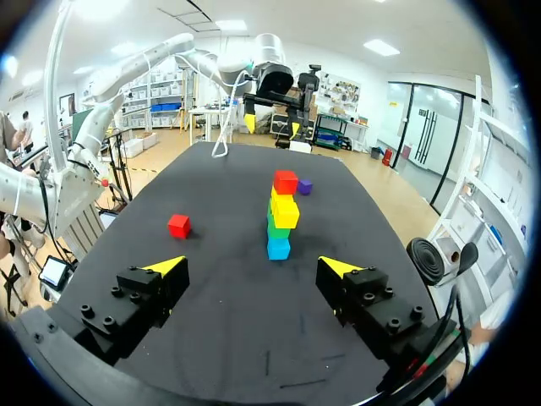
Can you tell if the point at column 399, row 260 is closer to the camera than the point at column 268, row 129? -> Yes
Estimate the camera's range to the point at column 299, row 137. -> Approximately 8.5 ft
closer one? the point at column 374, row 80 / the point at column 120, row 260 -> The point at column 120, row 260
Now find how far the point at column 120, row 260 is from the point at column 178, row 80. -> Approximately 15.4 ft
